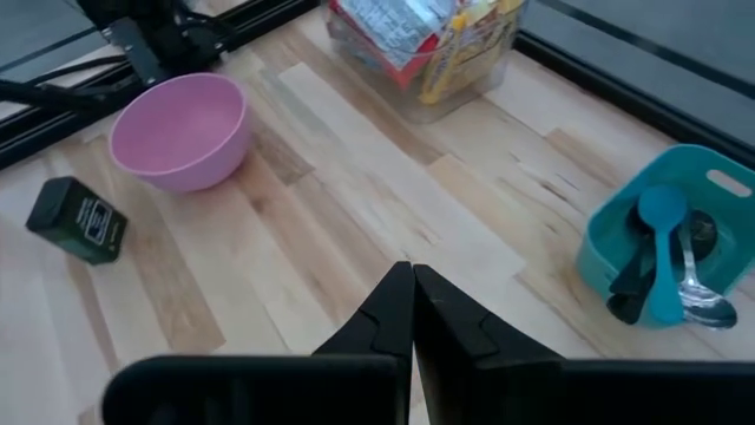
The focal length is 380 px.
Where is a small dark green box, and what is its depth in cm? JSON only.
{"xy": [74, 218], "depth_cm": 36.3}
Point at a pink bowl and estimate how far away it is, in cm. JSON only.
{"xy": [182, 129], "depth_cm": 46.6}
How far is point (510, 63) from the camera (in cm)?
50.5
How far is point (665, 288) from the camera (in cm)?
26.5
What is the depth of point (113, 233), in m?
0.41
